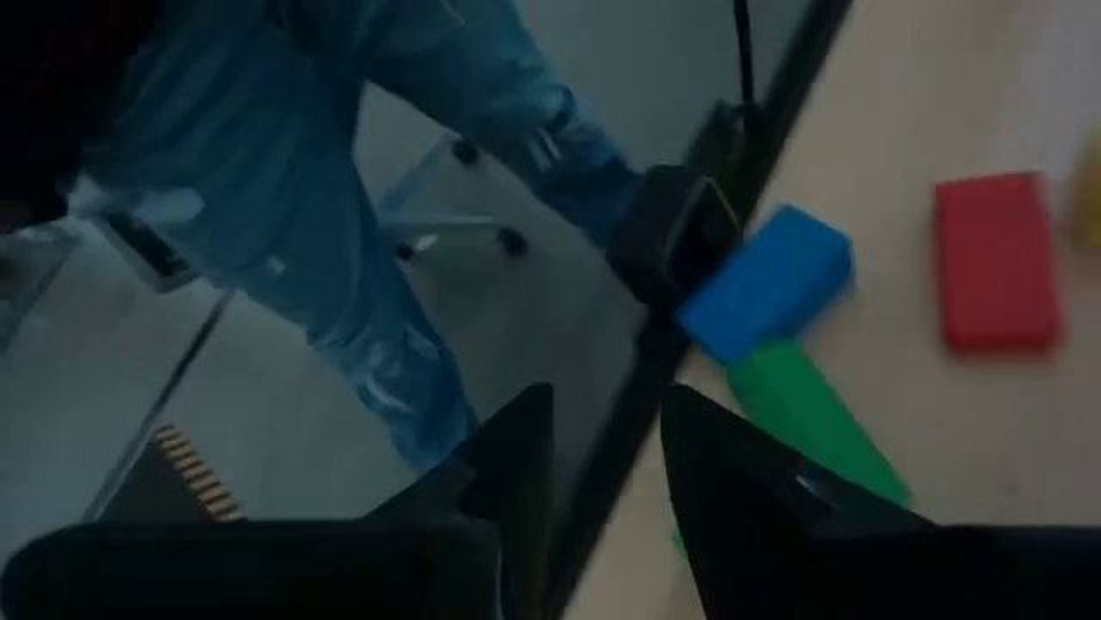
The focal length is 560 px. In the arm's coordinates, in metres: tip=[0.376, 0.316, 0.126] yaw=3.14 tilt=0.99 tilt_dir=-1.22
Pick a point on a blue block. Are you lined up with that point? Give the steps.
Blue block: at (766, 285)
Where the gripper would land if lowered vertically: (739, 516)
Offset right in the image ≈ 0.029 m
Offset up in the image ≈ 0.071 m
Image right, in the arm's axes = (cos(yaw), sin(yaw)) = (cos(3.14), sin(3.14)) = (-1.000, 0.002)
Image up, in the arm's axes = (-sin(yaw), cos(yaw)) = (-0.002, -1.000)
Move = offset right × image right + offset up × image up = 0.029 × (-1.000, 0.002) + 0.071 × (-0.002, -1.000) = (-0.029, -0.071) m
Goal = tip + move = (0.376, 0.316) + (-0.029, -0.071) = (0.347, 0.245) m
Distance to move = √((-0.029)² + (-0.071)²) = 0.077 m
Lined up (within 0.02 m)? 0.077 ≥ 0.02, so no
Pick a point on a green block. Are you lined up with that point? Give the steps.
Green block: at (818, 422)
Where the gripper would land if lowered vertically: (739, 516)
Offset right in the image ≈ 0.034 m
Offset up in the image ≈ 0.020 m
Image right, in the arm's axes = (cos(yaw), sin(yaw)) = (cos(3.14), sin(3.14)) = (-1.000, 0.002)
Image up, in the arm's axes = (-sin(yaw), cos(yaw)) = (-0.002, -1.000)
Move = offset right × image right + offset up × image up = 0.034 × (-1.000, 0.002) + 0.020 × (-0.002, -1.000) = (-0.034, -0.020) m
Goal = tip + move = (0.376, 0.316) + (-0.034, -0.020) = (0.342, 0.296) m
Distance to move = √((-0.034)² + (-0.020)²) = 0.039 m
Lined up (within 0.02 m)? 0.039 ≥ 0.02, so no
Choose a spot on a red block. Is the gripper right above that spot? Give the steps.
Red block: at (996, 259)
Where the gripper would land if lowered vertically: (739, 516)
Offset right in the image ≈ 0.100 m
Offset up in the image ≈ 0.069 m
Image right, in the arm's axes = (cos(yaw), sin(yaw)) = (cos(3.14), sin(3.14)) = (-1.000, 0.002)
Image up, in the arm's axes = (-sin(yaw), cos(yaw)) = (-0.002, -1.000)
Move = offset right × image right + offset up × image up = 0.100 × (-1.000, 0.002) + 0.069 × (-0.002, -1.000) = (-0.100, -0.069) m
Goal = tip + move = (0.376, 0.316) + (-0.100, -0.069) = (0.276, 0.247) m
Distance to move = √((-0.100)² + (-0.069)²) = 0.121 m
Lined up (within 0.02 m)? 0.121 ≥ 0.02, so no
